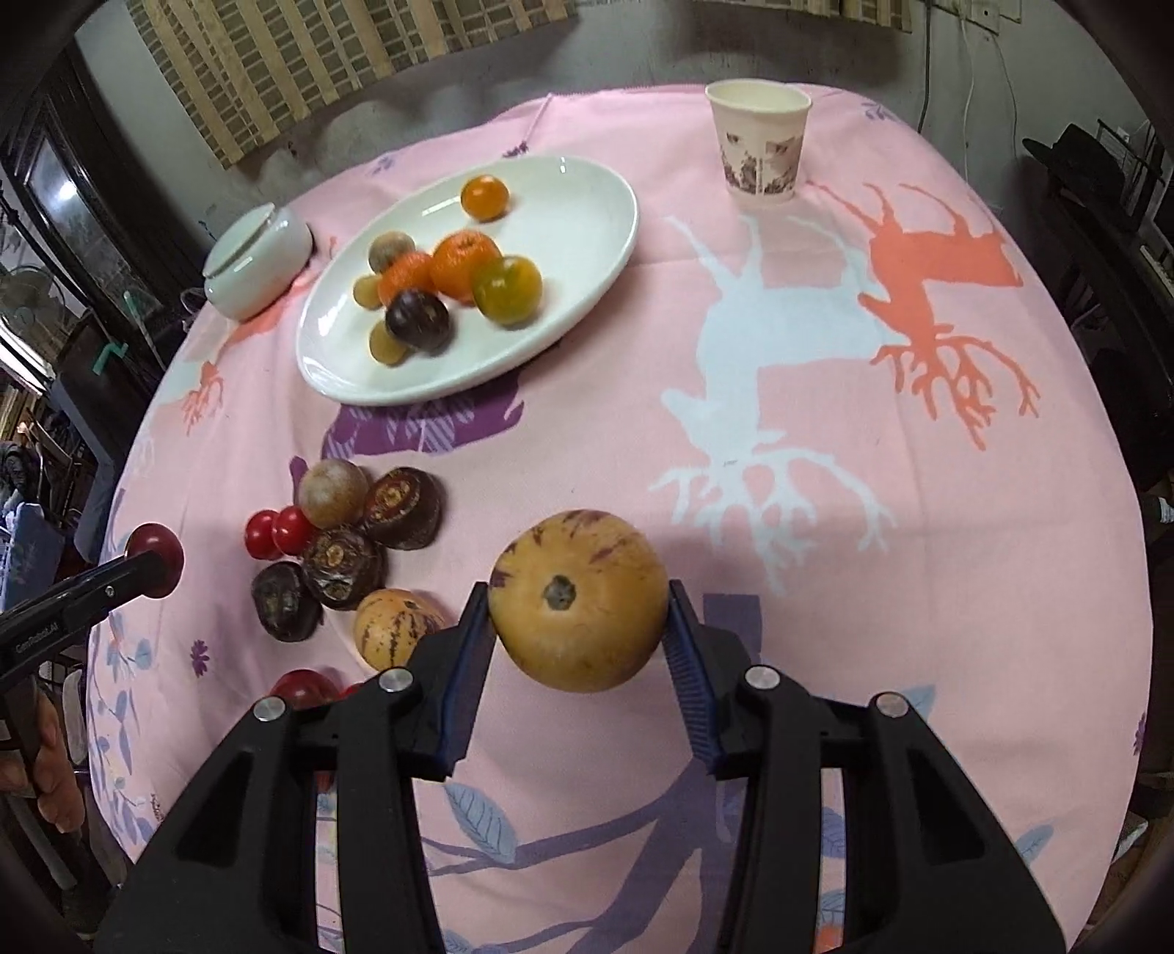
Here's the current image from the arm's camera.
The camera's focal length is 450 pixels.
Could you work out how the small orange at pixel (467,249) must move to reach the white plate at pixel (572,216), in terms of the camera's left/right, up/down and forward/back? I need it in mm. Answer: right 62, up 53 and forward 48
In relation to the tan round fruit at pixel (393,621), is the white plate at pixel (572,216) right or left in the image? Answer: right
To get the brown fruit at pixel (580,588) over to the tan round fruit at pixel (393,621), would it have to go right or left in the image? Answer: left
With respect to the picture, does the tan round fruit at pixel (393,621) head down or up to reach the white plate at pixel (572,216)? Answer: up
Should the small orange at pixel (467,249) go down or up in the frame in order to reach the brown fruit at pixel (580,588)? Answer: down
